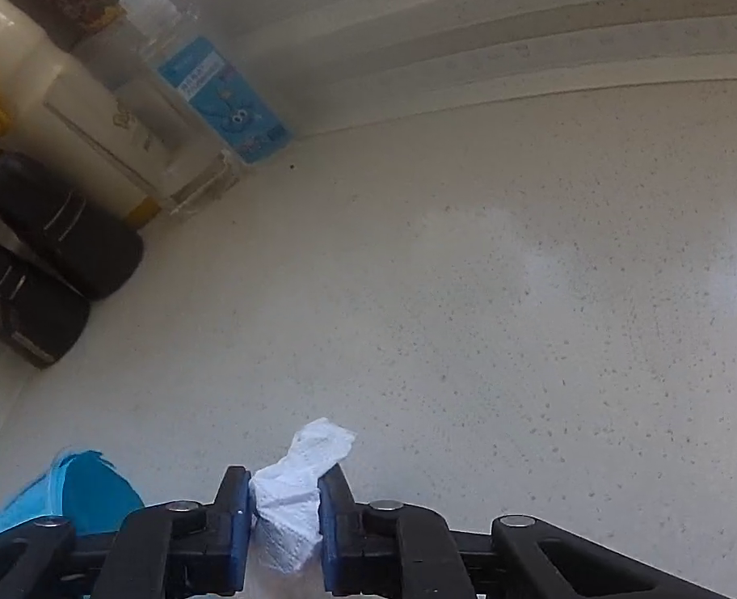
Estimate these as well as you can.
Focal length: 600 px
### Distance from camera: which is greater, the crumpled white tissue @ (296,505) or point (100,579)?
The crumpled white tissue @ (296,505) is the farther one.

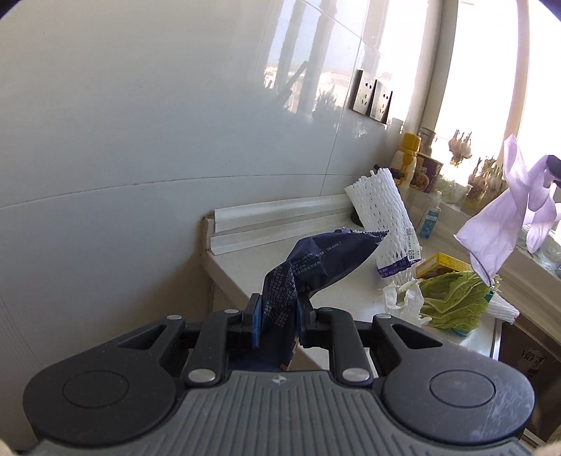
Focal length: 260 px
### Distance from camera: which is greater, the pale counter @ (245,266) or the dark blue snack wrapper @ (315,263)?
The pale counter is the farther one.

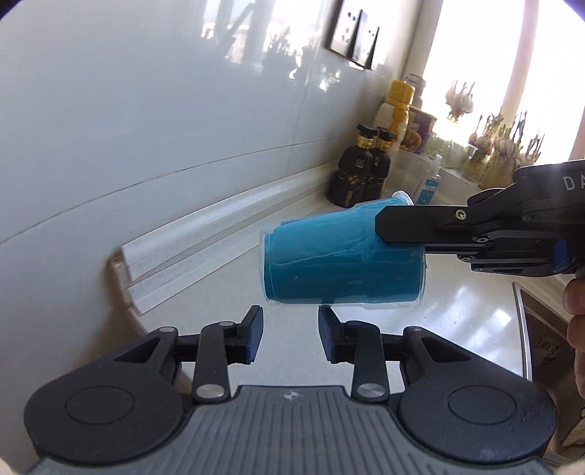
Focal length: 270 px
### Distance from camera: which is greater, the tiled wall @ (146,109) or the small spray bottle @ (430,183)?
The small spray bottle is the farther one.

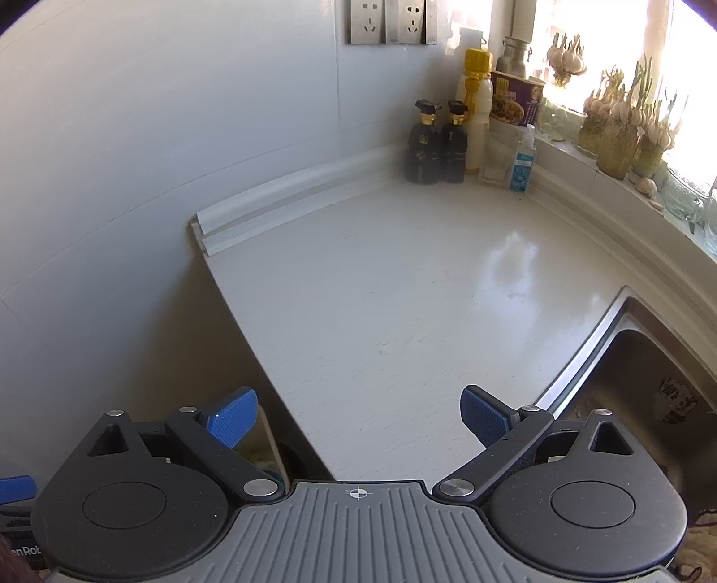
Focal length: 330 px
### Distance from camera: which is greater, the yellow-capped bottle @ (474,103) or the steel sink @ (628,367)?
The yellow-capped bottle is the farther one.

